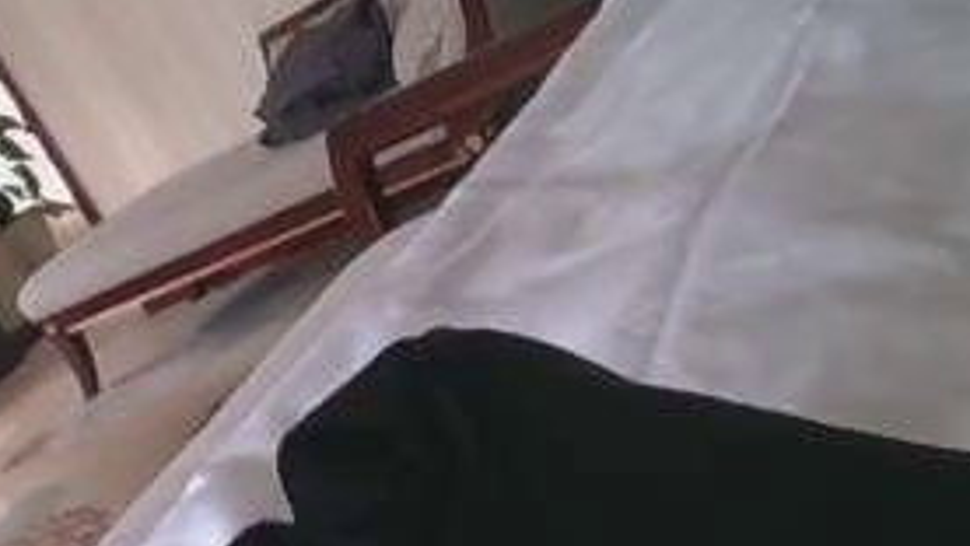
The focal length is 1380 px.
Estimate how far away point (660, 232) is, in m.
0.564
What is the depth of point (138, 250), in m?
3.638
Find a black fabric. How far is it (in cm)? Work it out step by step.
Location: (334, 64)
Edges: (258, 114), (389, 33)
Size in pixels = √((389 − 258)² + (114 − 33)²) = 154 px
True size ≈ 39.6 cm
Distance = focal length × true size / size in pixels = 1380 × 39.6 / 154 = 354.9 cm
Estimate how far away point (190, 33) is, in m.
4.083
